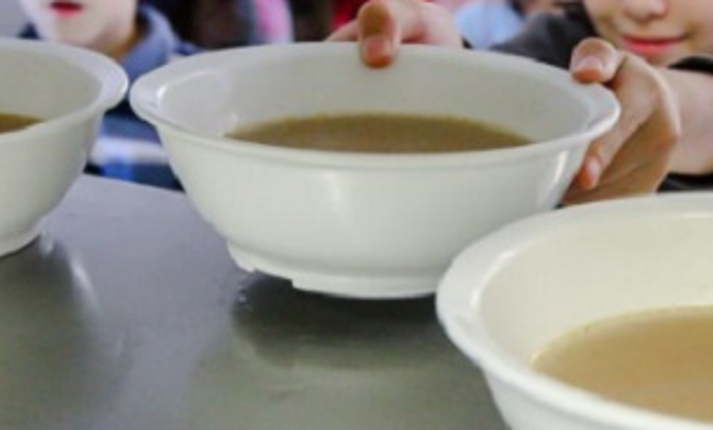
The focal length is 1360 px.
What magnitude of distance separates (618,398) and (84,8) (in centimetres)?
195

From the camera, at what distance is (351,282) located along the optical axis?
0.75 metres

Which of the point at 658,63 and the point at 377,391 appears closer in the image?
the point at 377,391

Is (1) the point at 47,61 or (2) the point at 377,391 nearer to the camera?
(2) the point at 377,391

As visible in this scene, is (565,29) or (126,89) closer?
(126,89)

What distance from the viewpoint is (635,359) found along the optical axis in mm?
597

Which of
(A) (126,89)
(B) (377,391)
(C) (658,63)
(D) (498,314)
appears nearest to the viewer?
(D) (498,314)

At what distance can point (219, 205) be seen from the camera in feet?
2.43

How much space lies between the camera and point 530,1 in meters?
1.93

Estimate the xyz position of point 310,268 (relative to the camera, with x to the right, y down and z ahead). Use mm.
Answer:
(-26, 29, 754)

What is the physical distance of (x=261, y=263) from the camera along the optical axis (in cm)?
77

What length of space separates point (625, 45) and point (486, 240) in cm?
120

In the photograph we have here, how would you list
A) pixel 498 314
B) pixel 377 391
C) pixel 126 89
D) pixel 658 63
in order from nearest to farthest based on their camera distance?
1. pixel 498 314
2. pixel 377 391
3. pixel 126 89
4. pixel 658 63

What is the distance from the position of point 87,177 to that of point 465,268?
479 mm

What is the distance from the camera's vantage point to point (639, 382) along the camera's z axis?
0.57 meters

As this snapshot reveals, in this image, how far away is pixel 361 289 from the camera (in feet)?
2.48

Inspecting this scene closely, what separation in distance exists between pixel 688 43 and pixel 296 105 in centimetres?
99

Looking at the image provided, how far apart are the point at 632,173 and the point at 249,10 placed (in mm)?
1315

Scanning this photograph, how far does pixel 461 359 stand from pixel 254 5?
5.72ft

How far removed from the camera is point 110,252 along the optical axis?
0.86m

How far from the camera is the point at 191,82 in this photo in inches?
32.3

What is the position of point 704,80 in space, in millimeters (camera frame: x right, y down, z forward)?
(407, -157, 1575)

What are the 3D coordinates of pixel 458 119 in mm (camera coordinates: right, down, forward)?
(65, -60, 859)
